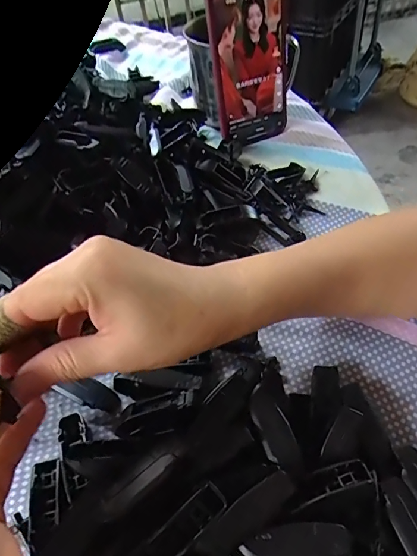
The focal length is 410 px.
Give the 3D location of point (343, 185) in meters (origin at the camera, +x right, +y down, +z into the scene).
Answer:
(0.134, -0.091, 0.403)

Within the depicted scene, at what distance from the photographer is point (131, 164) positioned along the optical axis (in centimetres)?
35.4

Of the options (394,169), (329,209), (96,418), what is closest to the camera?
(96,418)

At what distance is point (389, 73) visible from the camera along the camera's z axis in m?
2.053

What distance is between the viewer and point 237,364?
0.934ft

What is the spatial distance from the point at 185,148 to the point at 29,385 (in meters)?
0.272

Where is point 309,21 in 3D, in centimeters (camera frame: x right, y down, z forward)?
(40.4, -100.8, 166.8)

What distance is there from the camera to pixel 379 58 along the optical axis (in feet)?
6.882

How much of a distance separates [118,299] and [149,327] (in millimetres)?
19

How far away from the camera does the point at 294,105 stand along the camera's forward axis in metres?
0.513

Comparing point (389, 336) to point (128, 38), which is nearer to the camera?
point (389, 336)

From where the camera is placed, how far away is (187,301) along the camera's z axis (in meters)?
0.195

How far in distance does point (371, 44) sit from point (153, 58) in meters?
2.118

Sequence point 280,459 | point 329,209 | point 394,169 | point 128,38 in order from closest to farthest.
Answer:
point 280,459 → point 329,209 → point 128,38 → point 394,169

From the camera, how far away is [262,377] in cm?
26.2

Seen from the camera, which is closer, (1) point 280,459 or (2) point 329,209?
(1) point 280,459

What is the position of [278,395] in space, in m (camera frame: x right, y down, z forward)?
(0.045, 0.076, 0.255)

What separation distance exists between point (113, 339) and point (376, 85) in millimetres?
2344

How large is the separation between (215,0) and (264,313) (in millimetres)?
313

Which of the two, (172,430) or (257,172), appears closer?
(172,430)

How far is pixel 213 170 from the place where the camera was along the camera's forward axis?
0.390 metres

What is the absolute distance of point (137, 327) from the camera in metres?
0.188

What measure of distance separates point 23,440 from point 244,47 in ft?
1.276
